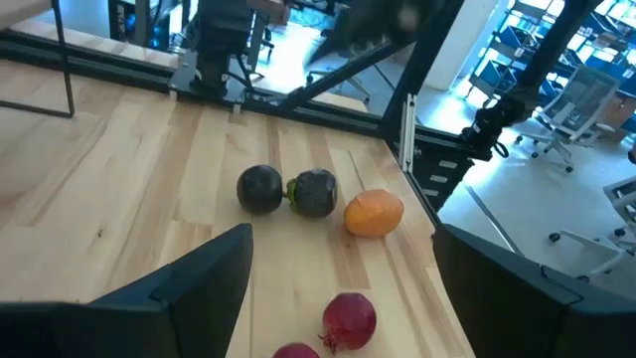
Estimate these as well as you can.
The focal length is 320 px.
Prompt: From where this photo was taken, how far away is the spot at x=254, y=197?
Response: About 37.4 centimeters.

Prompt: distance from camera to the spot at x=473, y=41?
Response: 415.8 centimeters or so.

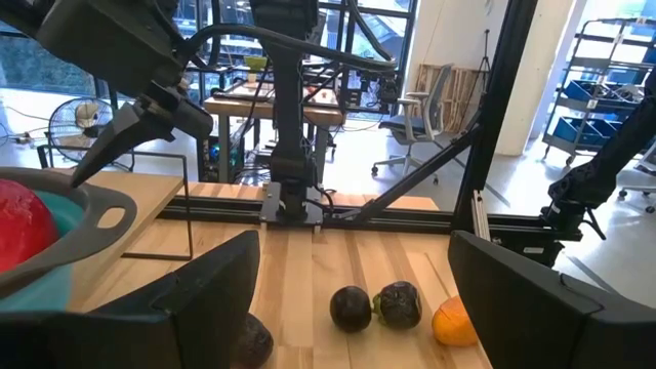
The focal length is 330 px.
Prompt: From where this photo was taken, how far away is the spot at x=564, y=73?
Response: About 424.8 centimeters.

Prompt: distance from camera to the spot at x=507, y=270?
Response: 7.7 centimeters or so.

